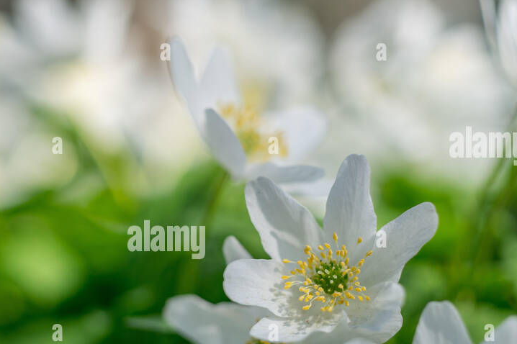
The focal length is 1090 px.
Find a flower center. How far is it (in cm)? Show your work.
Location: (326, 277)
Endpoints: (281, 277), (357, 275)
Size in the image = sqrt((357 - 281)**2 + (277 - 275)**2) = 76 px
Actual size ~ 1.3 cm
Depth = focal length * actual size / size in the image = 1090 * 1.3 / 76 = 18.6 cm
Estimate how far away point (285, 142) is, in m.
0.23
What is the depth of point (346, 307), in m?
0.19
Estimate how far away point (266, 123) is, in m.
0.23
